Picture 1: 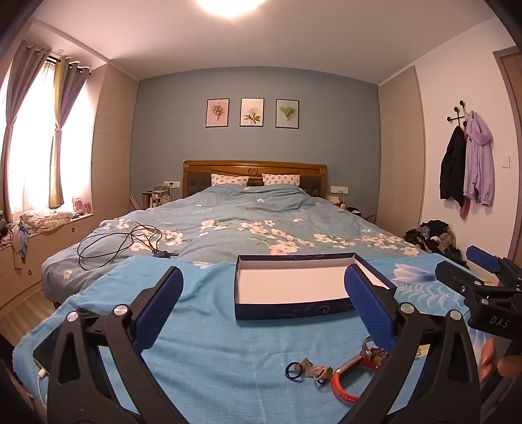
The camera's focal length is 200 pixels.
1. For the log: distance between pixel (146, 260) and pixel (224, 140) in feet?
7.4 feet
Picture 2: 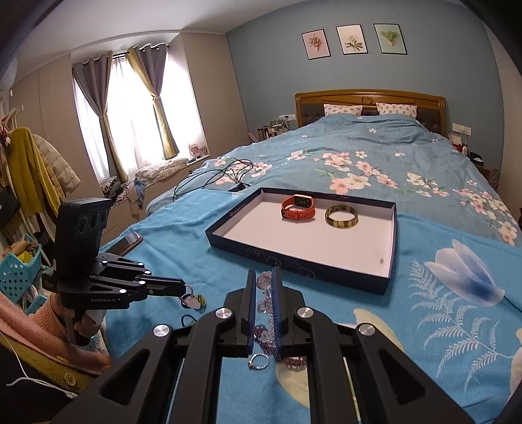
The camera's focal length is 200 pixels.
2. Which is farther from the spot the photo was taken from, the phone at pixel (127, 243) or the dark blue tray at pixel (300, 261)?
The phone
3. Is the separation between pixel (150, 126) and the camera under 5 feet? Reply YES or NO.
NO
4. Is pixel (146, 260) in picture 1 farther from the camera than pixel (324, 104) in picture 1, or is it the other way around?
Pixel (324, 104) in picture 1
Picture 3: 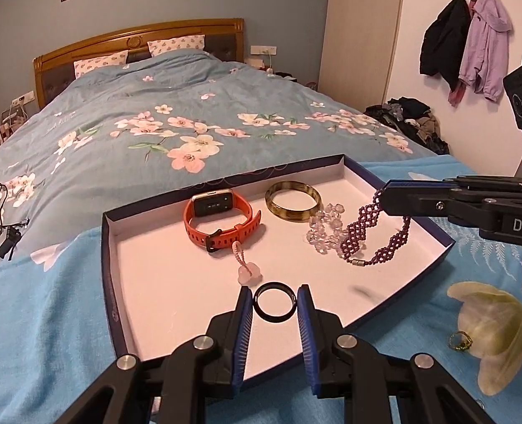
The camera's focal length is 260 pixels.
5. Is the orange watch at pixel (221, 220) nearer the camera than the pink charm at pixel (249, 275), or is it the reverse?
The pink charm
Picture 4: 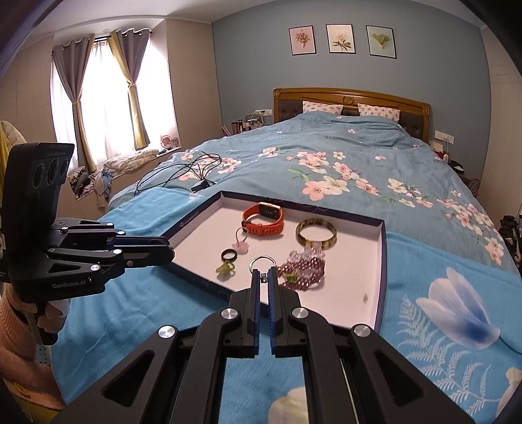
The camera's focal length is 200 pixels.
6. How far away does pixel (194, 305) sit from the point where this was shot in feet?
0.7 feet
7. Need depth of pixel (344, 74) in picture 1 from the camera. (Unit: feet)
7.2 feet
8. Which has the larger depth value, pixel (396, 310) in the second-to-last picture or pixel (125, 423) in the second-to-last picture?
Pixel (396, 310) in the second-to-last picture
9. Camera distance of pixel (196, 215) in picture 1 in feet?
3.9 feet
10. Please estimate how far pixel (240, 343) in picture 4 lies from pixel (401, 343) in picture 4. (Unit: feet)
0.6 feet
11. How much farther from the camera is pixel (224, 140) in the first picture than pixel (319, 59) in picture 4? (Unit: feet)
2.7 feet
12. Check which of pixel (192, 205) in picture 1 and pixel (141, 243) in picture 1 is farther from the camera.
Pixel (192, 205) in picture 1
